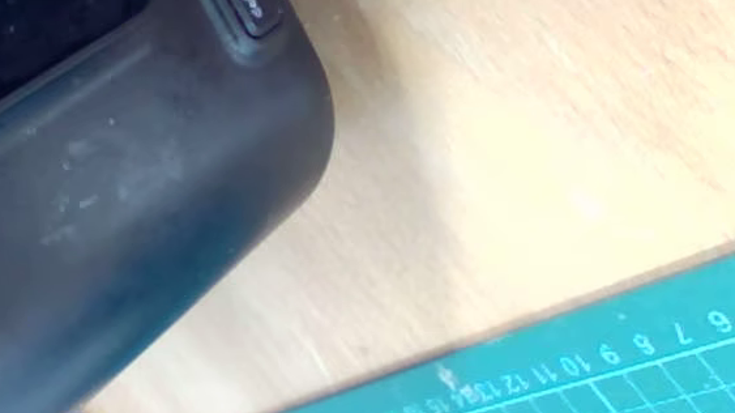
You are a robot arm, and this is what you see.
> the camera and point [140, 258] more than 10cm apart? Answer yes or no.
yes
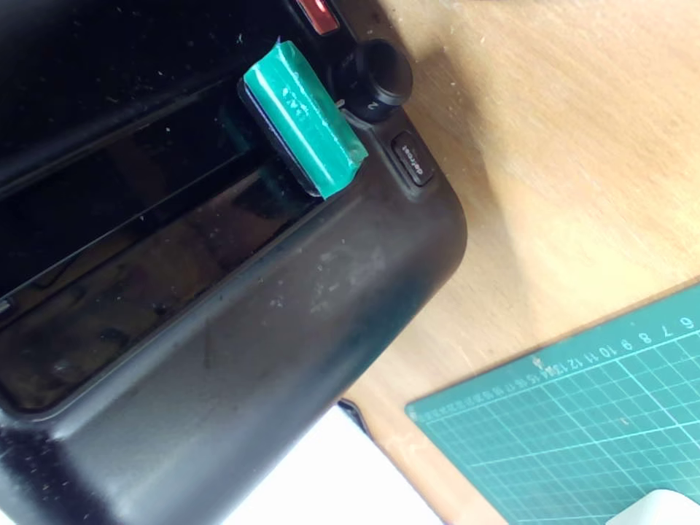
> the camera and the teal lever at [305, 121] more than 30cm apart? Answer yes or no.
no
